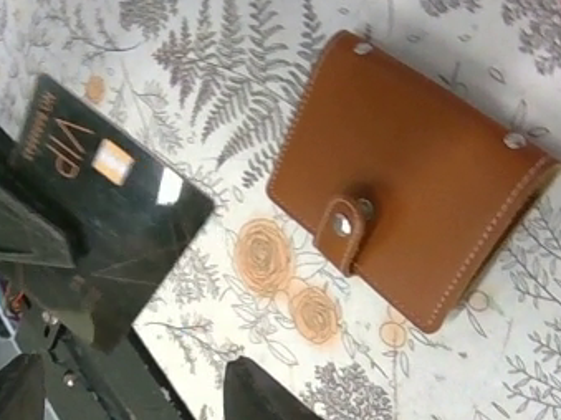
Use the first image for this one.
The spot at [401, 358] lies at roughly 32 cm from the camera.
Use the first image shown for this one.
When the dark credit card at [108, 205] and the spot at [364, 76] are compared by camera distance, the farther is the spot at [364, 76].
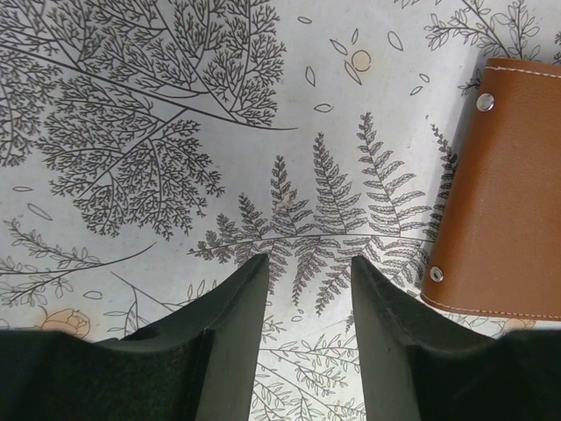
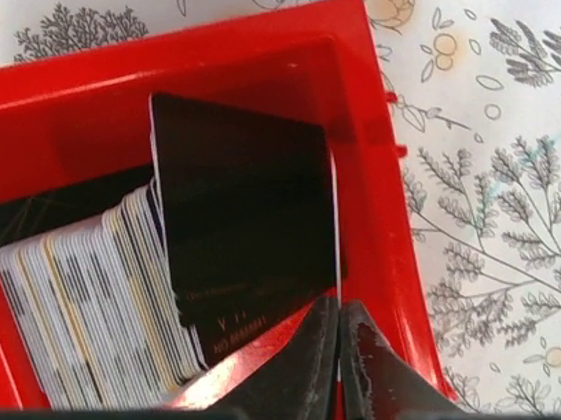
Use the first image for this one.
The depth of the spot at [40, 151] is 18 cm.
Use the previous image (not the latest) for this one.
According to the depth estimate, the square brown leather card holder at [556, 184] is 14 cm from the camera.
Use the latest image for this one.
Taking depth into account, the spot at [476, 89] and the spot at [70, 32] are 15 cm apart.
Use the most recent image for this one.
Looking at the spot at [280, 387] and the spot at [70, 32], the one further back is the spot at [70, 32].
